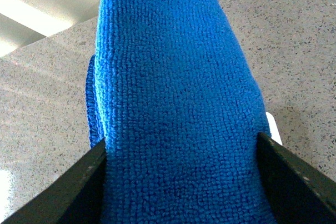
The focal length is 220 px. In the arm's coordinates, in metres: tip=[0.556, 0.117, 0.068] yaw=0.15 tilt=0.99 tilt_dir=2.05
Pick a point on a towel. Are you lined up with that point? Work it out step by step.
Towel: at (169, 102)
Going straight down, the gripper lands at: (182, 140)
Gap right in the picture ≈ 0.002 m
Gap up in the picture ≈ 0.013 m
Picture right, in the arm's axes = (cos(yaw), sin(yaw)) = (cos(0.15), sin(0.15)) = (0.989, 0.149)
Picture up, in the arm's axes = (-sin(yaw), cos(yaw)) = (-0.149, 0.989)
Move = gap right · picture right + gap up · picture up = 0.002 · (0.989, 0.149) + 0.013 · (-0.149, 0.989) = (0.000, 0.013) m
Target = tip + move = (0.556, 0.117) + (0.000, 0.013) = (0.556, 0.130) m
Length of the move = √(0.000² + 0.013²) = 0.013 m
Lined up (within 0.02 m)? 0.013 < 0.02, so yes
